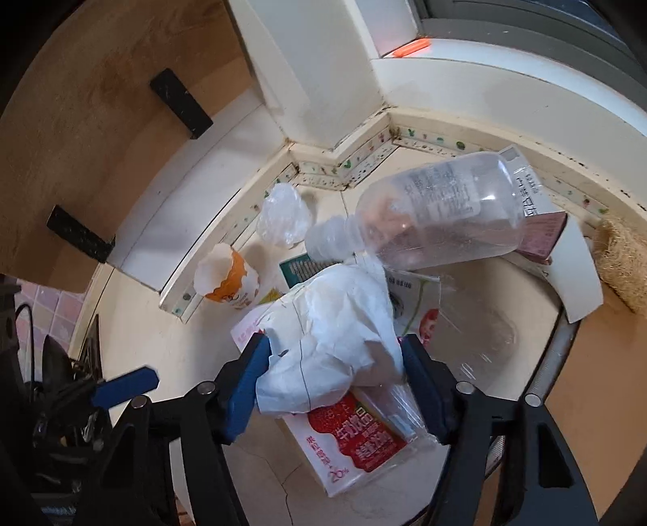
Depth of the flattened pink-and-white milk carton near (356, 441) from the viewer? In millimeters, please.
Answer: around 91 mm
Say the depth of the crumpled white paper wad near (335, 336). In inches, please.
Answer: around 3.9 in
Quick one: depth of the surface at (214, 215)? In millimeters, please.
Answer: around 289 mm
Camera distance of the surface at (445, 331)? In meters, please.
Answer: around 0.156 m
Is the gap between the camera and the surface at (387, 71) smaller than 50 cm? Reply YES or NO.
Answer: YES
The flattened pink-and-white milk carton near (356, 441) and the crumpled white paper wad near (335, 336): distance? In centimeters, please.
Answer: around 4.9 cm
